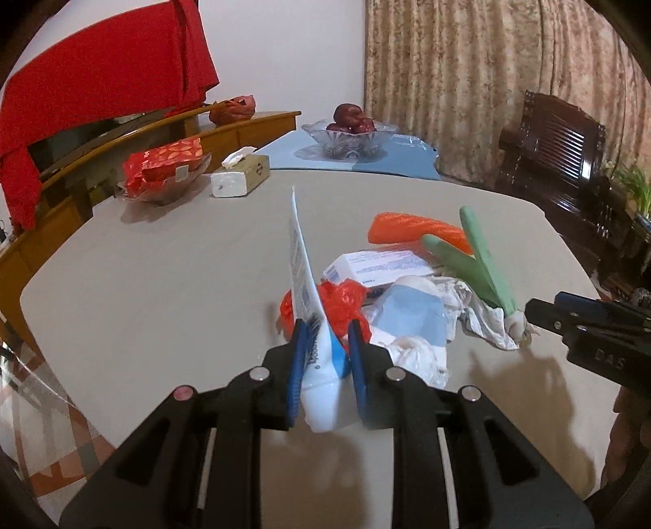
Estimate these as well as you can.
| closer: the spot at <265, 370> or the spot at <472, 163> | spot at <265, 370> |
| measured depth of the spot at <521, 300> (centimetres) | 23.5 |
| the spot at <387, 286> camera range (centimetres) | 22.1 |
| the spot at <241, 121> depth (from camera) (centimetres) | 108.6 |
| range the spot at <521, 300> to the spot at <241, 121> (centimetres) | 134.7 |
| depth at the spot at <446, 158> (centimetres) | 194.3 |
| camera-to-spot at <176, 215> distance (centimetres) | 43.1 |
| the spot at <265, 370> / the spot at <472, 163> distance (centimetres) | 234.7 |
